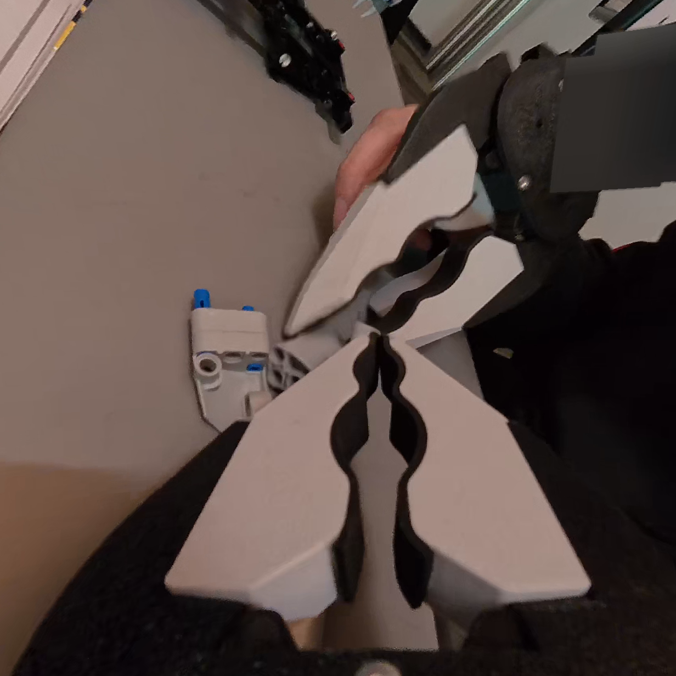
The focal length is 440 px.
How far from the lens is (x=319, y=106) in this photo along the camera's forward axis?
0.949 feet

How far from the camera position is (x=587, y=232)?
2523mm

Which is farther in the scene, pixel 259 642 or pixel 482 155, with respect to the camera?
pixel 482 155

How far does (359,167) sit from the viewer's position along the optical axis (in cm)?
20.9

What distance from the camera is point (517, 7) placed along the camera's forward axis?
338.7 cm

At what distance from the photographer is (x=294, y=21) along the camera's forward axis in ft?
0.91

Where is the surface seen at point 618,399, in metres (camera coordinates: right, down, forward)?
(0.193, 0.042, 0.284)

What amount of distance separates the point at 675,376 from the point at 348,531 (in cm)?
29.7

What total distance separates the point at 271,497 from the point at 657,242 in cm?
40.1

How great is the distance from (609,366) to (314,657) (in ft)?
1.05

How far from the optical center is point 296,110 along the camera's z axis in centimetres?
26.8

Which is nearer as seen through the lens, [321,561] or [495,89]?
[321,561]

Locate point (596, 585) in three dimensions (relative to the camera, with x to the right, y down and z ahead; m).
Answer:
(0.038, 0.036, 0.058)

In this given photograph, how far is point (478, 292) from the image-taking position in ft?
0.63

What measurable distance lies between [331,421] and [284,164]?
0.17 m

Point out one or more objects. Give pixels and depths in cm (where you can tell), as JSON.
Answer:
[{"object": "half-built black model", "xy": [299, 25]}, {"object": "grey block", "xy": [229, 350], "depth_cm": 14.2}]

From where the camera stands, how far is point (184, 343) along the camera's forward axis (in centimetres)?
14.7
